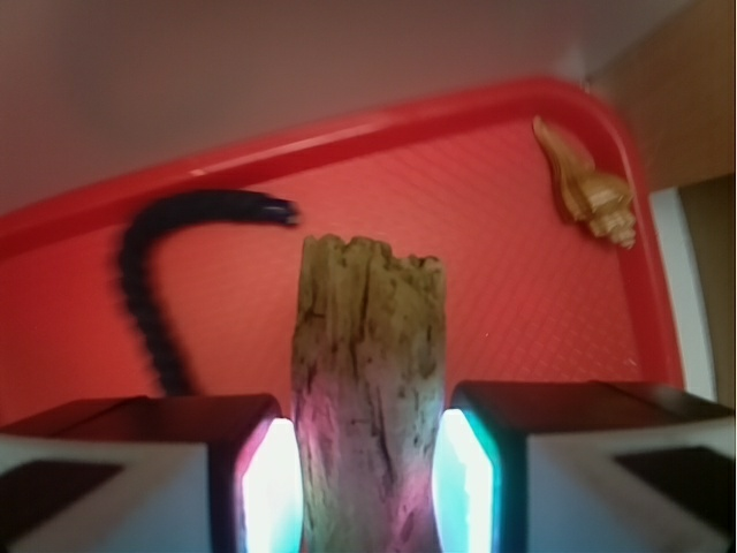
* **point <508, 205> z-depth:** 21.7 cm
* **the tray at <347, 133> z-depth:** 19.8 cm
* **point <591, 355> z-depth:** 22.3 cm
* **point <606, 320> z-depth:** 22.3 cm
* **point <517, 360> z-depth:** 22.0 cm
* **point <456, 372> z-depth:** 21.8 cm
